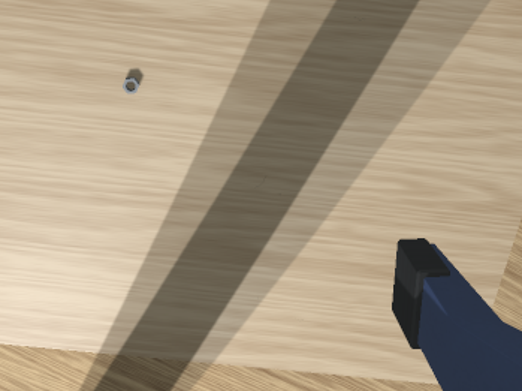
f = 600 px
Gripper aimed at the nut, within 0.03 metres?
nope

left shift needed to align gripper with the spot at pixel (419, 204)?
nope

How far ahead along the tool axis is the nut from the TCP (meters)? Digits only.
0.253

Teleop check — nudging the hand 0.1 metres forward, would it still be short of the spot at pixel (419, 204)?
yep

